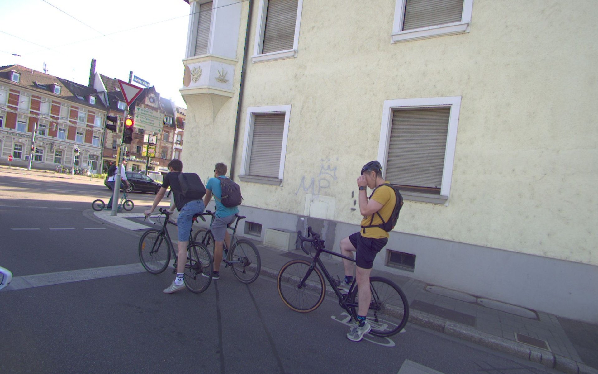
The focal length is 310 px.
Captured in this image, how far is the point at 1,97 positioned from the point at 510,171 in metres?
60.3

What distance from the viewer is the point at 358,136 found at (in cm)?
712

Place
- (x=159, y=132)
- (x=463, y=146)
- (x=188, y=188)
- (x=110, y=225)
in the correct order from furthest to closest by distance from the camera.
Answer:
(x=159, y=132), (x=110, y=225), (x=463, y=146), (x=188, y=188)

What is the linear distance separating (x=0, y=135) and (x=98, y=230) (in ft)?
170

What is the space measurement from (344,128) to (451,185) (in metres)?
2.68

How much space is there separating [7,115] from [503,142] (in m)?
59.8

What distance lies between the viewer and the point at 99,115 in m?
53.5

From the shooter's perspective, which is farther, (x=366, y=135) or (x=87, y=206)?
(x=87, y=206)

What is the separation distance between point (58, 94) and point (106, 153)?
10894mm

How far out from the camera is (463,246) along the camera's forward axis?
583cm

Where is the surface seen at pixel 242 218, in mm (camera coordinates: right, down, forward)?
(-950, 359, 5023)

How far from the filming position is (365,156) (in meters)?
6.99

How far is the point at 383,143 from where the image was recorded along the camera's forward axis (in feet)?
22.2

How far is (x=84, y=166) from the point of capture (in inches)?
2061

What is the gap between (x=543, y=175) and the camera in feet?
17.5

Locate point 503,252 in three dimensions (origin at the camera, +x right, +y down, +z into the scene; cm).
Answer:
(364, 98, 550)

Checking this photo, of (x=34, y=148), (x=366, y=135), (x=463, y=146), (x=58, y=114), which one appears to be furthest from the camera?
(x=58, y=114)

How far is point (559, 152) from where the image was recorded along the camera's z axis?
524cm

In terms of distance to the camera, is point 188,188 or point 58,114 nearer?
point 188,188

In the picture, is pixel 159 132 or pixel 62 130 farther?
pixel 62 130

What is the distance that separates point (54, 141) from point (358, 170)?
190 ft

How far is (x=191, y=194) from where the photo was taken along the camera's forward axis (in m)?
4.23

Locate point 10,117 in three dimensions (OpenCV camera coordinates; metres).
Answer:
(-41.34, -10.69, 43.81)
